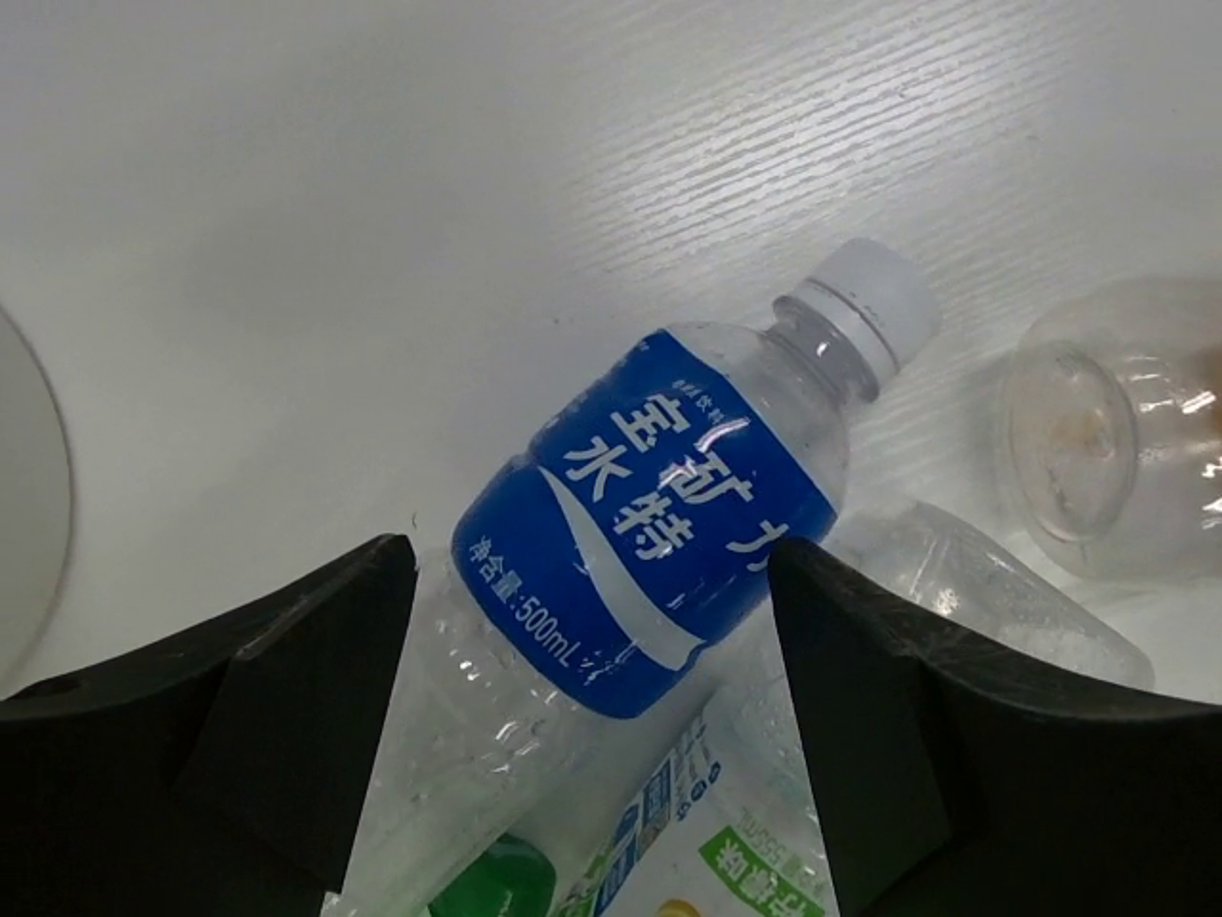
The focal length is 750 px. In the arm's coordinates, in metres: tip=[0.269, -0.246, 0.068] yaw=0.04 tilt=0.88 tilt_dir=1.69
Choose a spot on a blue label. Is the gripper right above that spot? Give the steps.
Blue label: at (650, 516)
Where the gripper would land: (587, 550)
Error right in the image ≈ 0.013 m
Error up in the image ≈ 0.007 m
Image right, in the arm's axes = (cos(yaw), sin(yaw)) = (cos(0.04), sin(0.04)) = (0.999, 0.040)
Image up, in the arm's axes = (-sin(yaw), cos(yaw)) = (-0.040, 0.999)
Move = error right * image right + error up * image up = 0.013 * (0.999, 0.040) + 0.007 * (-0.040, 0.999) = (0.013, 0.008) m
New position = tip + move = (0.269, -0.246) + (0.013, 0.008) = (0.282, -0.238) m
Length of the move = sqrt(0.013^2 + 0.008^2) = 0.015 m
Lined up (within 0.02 m)? 0.015 < 0.02, so yes
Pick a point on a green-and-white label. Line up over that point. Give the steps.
Green-and-white label: at (764, 841)
Where the gripper would land: (587, 550)
Error right in the image ≈ 0.035 m
Error up in the image ≈ -0.056 m
Image right, in the arm's axes = (cos(yaw), sin(yaw)) = (cos(0.04), sin(0.04)) = (0.999, 0.040)
Image up, in the arm's axes = (-sin(yaw), cos(yaw)) = (-0.040, 0.999)
Move = error right * image right + error up * image up = 0.035 * (0.999, 0.040) + (-0.056) * (-0.040, 0.999) = (0.037, -0.055) m
New position = tip + move = (0.269, -0.246) + (0.037, -0.055) = (0.306, -0.301) m
Length of the move = sqrt(0.037^2 + (-0.055)^2) = 0.066 m
Lined up already (within 0.02 m)? 0.066 >= 0.02, so no
